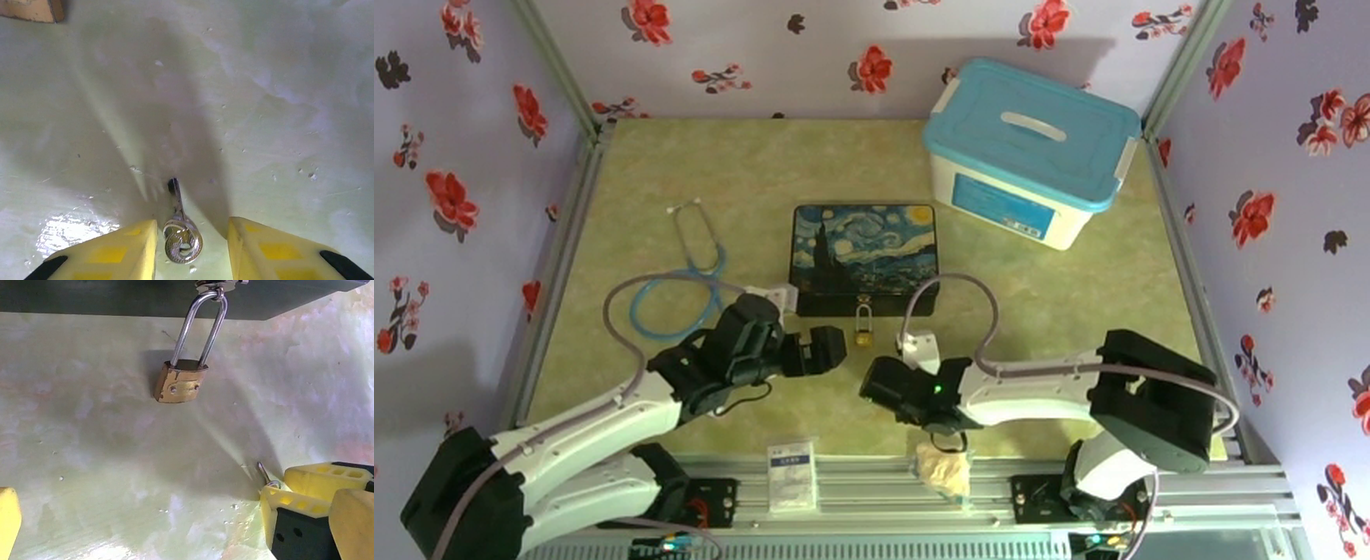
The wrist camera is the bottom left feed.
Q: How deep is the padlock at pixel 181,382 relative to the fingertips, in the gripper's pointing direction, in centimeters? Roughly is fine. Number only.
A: 10
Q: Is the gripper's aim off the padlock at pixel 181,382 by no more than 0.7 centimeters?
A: no
